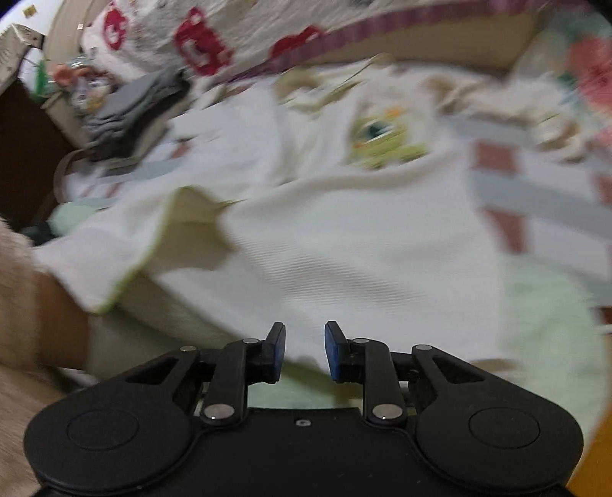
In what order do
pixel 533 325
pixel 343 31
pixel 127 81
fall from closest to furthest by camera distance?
pixel 533 325, pixel 343 31, pixel 127 81

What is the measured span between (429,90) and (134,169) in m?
0.700

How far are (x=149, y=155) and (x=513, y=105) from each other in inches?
32.67

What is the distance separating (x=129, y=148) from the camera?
1.934 ft

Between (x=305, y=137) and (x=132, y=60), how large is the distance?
970 mm

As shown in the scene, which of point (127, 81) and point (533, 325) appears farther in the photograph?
point (127, 81)

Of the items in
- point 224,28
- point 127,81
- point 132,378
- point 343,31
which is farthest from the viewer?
point 127,81

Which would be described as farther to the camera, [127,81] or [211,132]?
[127,81]

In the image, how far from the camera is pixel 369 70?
1.440 ft

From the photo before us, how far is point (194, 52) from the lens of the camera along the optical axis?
674 mm

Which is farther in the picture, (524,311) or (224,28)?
(224,28)

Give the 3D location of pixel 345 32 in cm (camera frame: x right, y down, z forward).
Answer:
(9.8, -54.1, 49.2)

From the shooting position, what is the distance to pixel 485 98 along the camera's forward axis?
1.132 feet

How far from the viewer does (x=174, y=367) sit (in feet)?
0.243

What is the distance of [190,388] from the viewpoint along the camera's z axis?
71mm

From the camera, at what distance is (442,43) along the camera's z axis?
1.365 feet

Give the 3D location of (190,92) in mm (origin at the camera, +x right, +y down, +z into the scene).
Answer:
(-344, -525, 702)

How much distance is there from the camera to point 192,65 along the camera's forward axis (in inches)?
28.54

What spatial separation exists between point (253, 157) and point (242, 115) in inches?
8.01

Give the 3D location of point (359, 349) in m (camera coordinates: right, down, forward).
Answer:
(0.020, 0.030, 0.097)

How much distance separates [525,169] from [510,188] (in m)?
0.050

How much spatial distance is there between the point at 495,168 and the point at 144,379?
40.1cm

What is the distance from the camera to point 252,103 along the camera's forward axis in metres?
0.551
